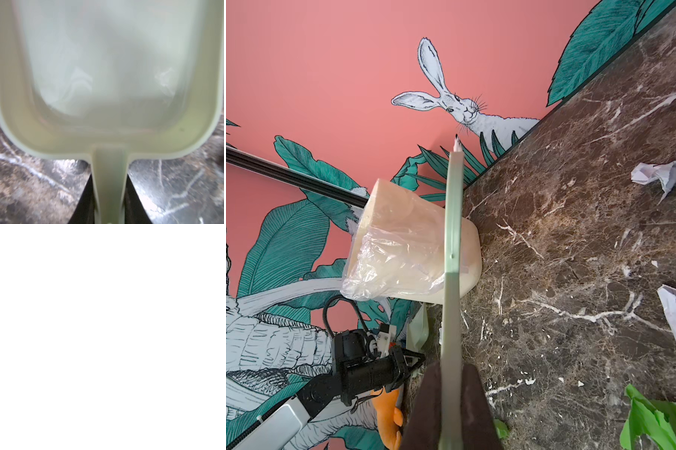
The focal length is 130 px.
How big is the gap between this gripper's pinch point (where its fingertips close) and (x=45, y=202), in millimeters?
67

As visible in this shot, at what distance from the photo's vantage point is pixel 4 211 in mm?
114

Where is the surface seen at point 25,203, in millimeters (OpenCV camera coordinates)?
(-79, 77, 114)

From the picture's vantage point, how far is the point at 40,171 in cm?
11.0

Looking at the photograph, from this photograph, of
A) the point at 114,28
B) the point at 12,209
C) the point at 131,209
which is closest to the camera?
the point at 131,209

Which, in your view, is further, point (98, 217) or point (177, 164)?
point (177, 164)

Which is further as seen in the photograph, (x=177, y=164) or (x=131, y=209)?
(x=177, y=164)

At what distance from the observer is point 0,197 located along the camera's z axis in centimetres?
11.2

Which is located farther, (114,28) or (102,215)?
(114,28)

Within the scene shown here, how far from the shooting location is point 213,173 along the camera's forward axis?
0.119m

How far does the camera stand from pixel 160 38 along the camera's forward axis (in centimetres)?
9.6

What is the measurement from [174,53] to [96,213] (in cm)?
11.4

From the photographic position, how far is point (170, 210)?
0.401 feet

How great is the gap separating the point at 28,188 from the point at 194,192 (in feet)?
0.500

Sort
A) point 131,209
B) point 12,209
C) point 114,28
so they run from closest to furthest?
point 131,209 → point 114,28 → point 12,209

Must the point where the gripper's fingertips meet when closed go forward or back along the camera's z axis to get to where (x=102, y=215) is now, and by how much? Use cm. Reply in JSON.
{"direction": "back", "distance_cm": 2.4}

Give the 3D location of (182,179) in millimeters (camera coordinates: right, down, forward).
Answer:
(64, 58, 119)

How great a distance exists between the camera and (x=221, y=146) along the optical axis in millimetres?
116

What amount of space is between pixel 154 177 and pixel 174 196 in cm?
2.7

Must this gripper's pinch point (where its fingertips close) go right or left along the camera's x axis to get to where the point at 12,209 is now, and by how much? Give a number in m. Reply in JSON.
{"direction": "left", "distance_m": 0.088}

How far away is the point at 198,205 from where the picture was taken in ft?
0.404

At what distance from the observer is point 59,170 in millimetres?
111

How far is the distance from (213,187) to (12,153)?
7.23 inches

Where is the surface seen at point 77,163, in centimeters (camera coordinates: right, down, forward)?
(-3.0, 4.2, 11.1)

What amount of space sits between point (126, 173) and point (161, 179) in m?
0.063

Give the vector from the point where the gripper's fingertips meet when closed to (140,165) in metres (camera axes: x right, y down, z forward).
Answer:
(0.028, -0.003, 0.019)

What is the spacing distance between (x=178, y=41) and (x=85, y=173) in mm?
127
